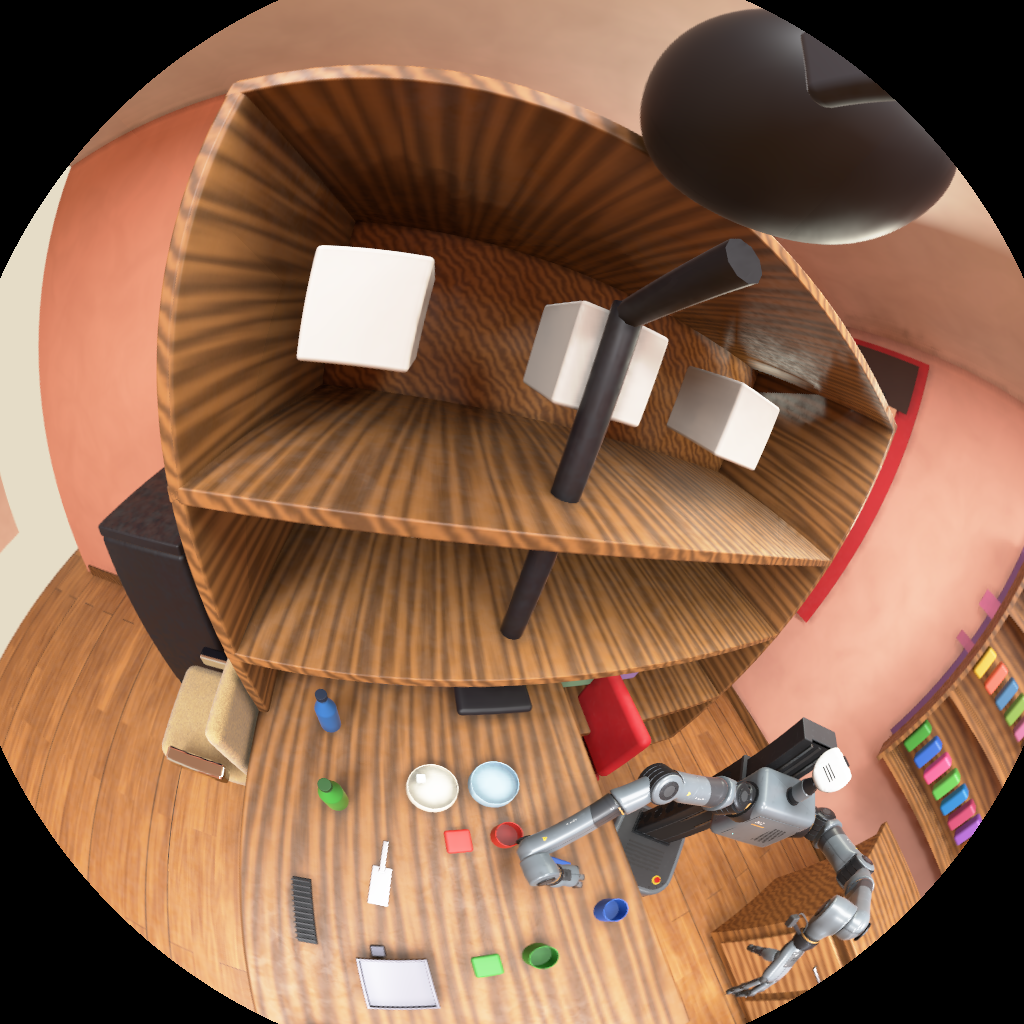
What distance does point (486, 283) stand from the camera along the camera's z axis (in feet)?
3.435

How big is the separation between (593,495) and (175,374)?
2.849 ft

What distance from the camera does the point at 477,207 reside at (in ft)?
2.095

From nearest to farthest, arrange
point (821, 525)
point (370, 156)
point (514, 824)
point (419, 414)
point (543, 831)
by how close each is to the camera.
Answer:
point (370, 156)
point (543, 831)
point (514, 824)
point (419, 414)
point (821, 525)

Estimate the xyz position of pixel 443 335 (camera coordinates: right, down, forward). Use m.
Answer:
(-0.253, -0.652, 1.121)

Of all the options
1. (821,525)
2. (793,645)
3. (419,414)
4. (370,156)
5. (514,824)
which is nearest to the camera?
(370,156)

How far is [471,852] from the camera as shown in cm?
56.9

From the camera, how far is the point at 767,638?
1.196 meters

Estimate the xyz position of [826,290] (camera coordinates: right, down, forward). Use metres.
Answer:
(1.984, -1.397, 1.134)

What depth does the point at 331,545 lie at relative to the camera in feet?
3.382

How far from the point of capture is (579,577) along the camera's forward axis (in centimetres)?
127.1

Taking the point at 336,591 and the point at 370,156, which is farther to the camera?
the point at 336,591

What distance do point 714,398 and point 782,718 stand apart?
2.453 m

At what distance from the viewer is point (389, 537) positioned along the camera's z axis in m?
1.166

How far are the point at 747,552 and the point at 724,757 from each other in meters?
2.011

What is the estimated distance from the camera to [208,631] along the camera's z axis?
3.015 ft

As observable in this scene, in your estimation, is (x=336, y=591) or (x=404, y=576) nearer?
(x=336, y=591)

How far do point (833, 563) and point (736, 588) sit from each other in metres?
0.918

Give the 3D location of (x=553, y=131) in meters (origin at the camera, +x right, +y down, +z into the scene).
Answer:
(0.061, -0.556, 0.265)

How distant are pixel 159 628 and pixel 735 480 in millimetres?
3008

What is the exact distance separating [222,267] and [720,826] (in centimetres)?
175.4

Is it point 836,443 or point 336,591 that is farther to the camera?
point 836,443

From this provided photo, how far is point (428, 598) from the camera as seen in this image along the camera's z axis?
3.178ft
